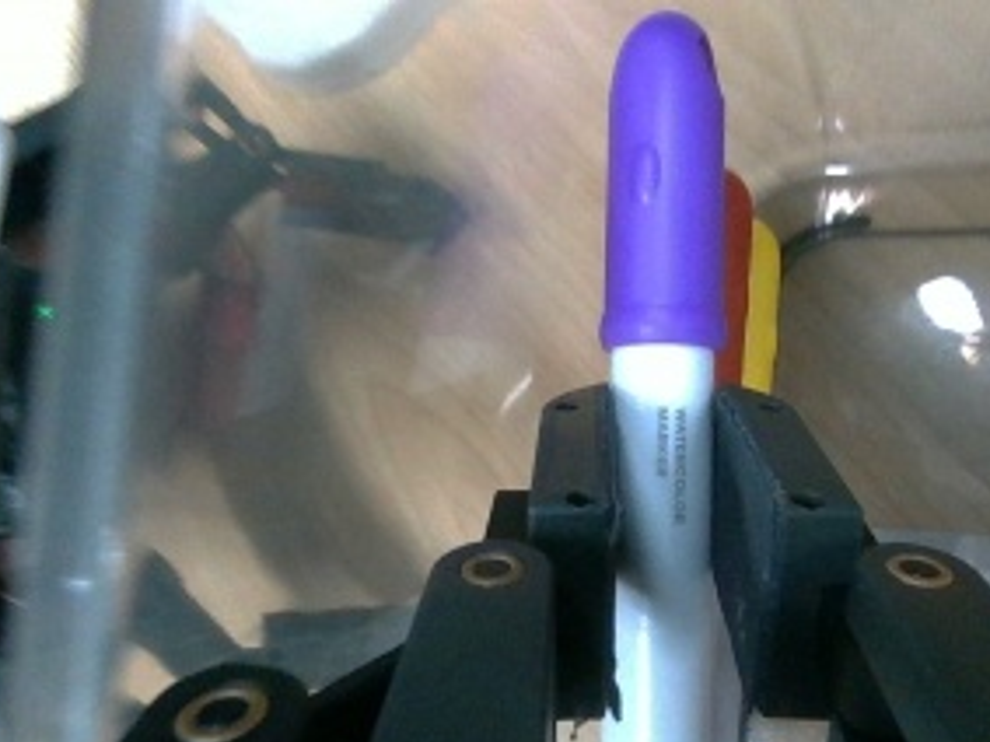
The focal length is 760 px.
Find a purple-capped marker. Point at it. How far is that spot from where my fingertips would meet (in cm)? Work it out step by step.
Where the fingertips would meet: pixel (646, 463), depth: about 11.2 cm
Purple-capped marker: pixel (659, 316), depth: about 9.8 cm
Forward = object depth - fingertip depth = 9.8 - 11.2 = -1.4 cm
Right of the fingertips: about 0.1 cm
Down from the fingertips: about -2.0 cm
Total distance = sqrt(forward^2 + right^2 + down^2) = sqrt((-1.4)^2 + 0.1^2 + (-2.0)^2) = 2.4 cm
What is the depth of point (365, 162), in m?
0.206
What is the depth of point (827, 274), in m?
0.161
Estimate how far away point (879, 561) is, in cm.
7.3
